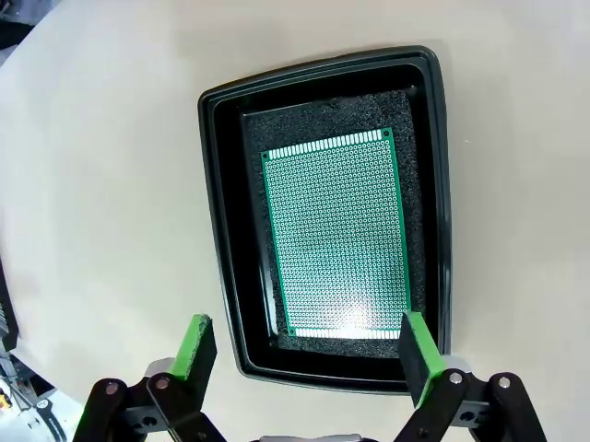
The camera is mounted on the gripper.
1. how wide the green PCB is? (in centimetres) Return JSON.
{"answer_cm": 7.9}
2. How much length does the green PCB have? (in centimetres) Return JSON.
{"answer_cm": 12.0}
3. Estimate how far from the lens the green PCB is. (in centimetres) Return JSON.
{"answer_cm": 18.5}
